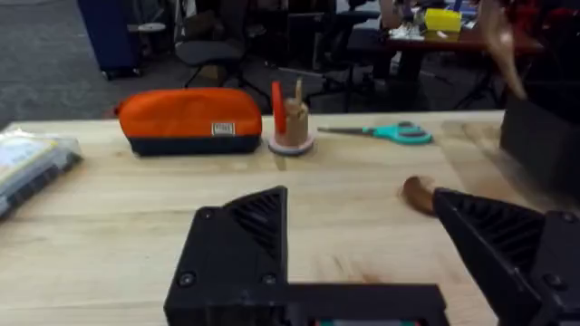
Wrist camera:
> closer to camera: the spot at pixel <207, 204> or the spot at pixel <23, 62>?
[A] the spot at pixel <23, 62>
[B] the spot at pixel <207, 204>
B
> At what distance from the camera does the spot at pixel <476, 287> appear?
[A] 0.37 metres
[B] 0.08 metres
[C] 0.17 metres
A
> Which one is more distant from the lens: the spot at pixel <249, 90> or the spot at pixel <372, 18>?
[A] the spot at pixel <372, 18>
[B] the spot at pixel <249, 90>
B
